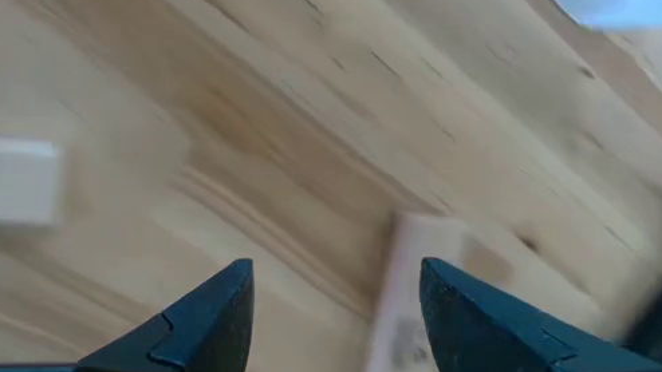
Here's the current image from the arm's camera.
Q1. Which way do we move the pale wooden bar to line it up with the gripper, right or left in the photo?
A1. left

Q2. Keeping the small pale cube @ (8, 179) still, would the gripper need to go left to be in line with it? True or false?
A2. True

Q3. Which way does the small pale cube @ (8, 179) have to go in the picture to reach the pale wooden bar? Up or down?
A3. down

